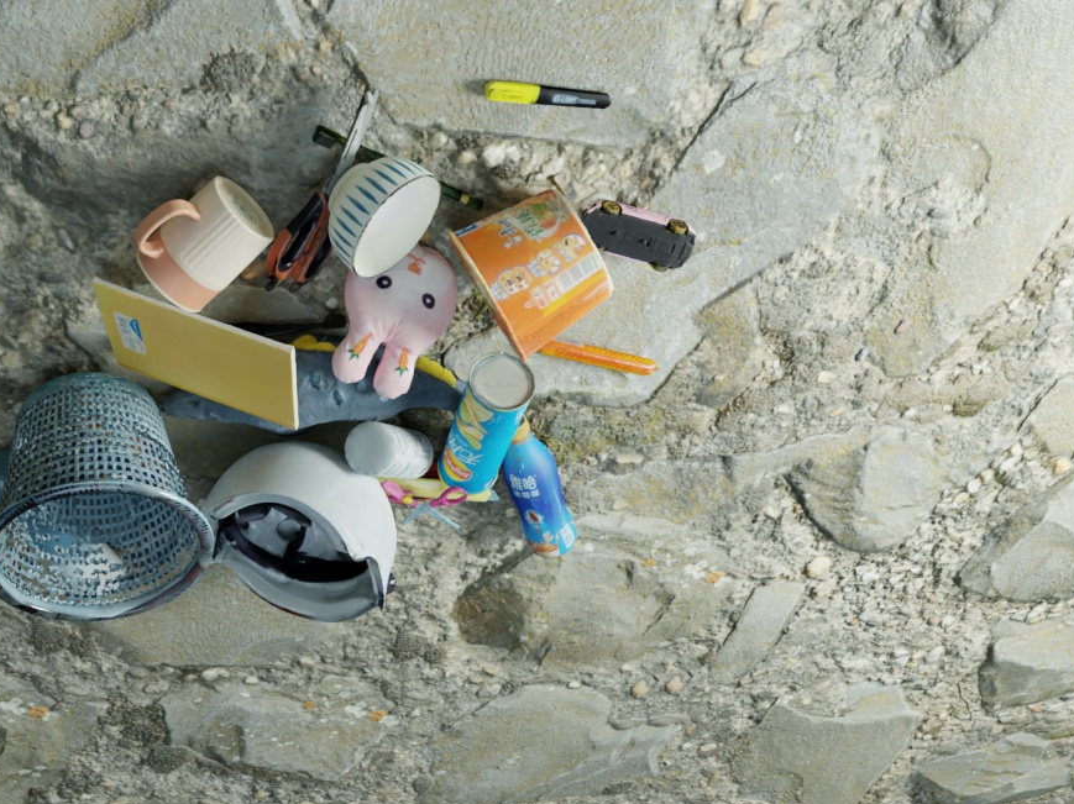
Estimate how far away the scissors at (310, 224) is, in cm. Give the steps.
Edge pixels: (376, 105), (267, 282)
Real size across the view ≈ 19.4 cm
Size in the image = √((376 − 267)² + (282 − 105)²) = 208 px
Focal length ≈ 1130 px
Depth = focal length × real size ÷ size in the image = 1130 × 19.4 ÷ 208 = 105.4 cm
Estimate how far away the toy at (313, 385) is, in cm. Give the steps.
Edge pixels: (162, 412), (450, 371)
Real size across the view ≈ 31.0 cm
Size in the image = √((450 − 162)² + (412 − 371)²) = 291 px
Depth = focal length × real size ÷ size in the image = 1130 × 31.0 ÷ 291 = 120.4 cm
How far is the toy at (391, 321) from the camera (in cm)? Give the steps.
Edge pixels: (405, 255), (405, 393)
Real size across the view ≈ 13.9 cm
Size in the image = 393 − 255 = 138 px
Depth = focal length × real size ÷ size in the image = 1130 × 13.9 ÷ 138 = 113.8 cm
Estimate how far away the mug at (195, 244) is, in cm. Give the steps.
Edge pixels: (151, 285), (246, 191)
Real size across the view ≈ 12.6 cm
Size in the image = √((246 − 151)² + (285 − 191)²) = 134 px
Depth = focal length × real size ÷ size in the image = 1130 × 12.6 ÷ 134 = 106.3 cm
